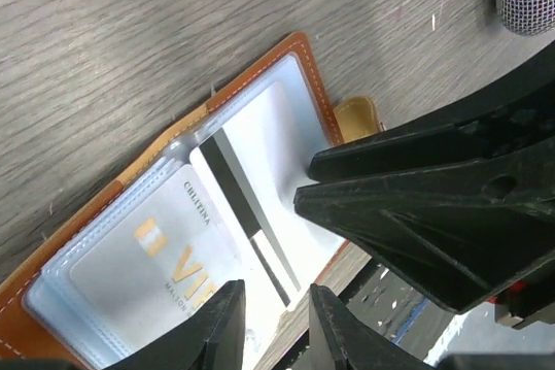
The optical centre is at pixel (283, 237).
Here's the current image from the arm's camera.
Compute the position of the glittery silver microphone relative to the camera in inches. Axis convention: x right, y up, z forward.
[6.2, 5.5, 10.7]
